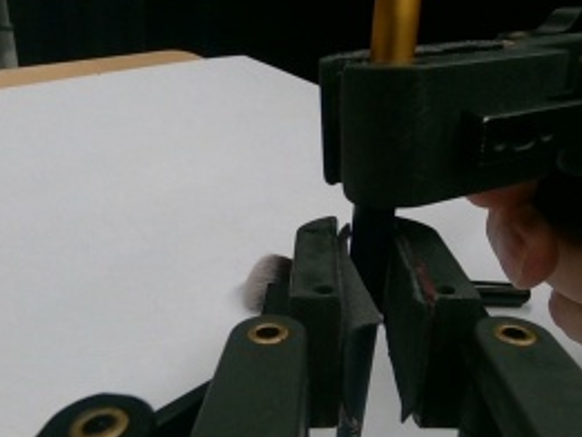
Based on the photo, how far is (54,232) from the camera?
25.0 cm

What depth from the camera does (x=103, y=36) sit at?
2195mm

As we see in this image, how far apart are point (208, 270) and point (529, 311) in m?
0.173

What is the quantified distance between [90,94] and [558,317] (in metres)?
0.386

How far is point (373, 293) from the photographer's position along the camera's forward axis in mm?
91

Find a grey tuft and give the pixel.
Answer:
[266, 279]

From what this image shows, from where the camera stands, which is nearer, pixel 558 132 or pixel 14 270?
pixel 558 132

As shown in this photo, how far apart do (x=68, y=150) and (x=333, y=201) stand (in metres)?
0.177

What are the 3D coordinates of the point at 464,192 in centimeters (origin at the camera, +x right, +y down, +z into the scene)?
(3.1, -0.5, 8.6)

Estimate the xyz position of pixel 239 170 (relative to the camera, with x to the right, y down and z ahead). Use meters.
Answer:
(-0.035, -0.033, 0.342)

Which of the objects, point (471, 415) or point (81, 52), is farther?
point (81, 52)

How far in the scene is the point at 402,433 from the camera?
179mm

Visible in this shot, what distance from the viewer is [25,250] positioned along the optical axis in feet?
0.771

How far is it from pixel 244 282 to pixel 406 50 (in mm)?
176

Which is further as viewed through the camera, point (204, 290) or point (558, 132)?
point (204, 290)

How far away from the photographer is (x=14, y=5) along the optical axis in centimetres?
161.9

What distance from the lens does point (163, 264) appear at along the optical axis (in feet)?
0.795

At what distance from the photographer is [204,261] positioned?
250 millimetres
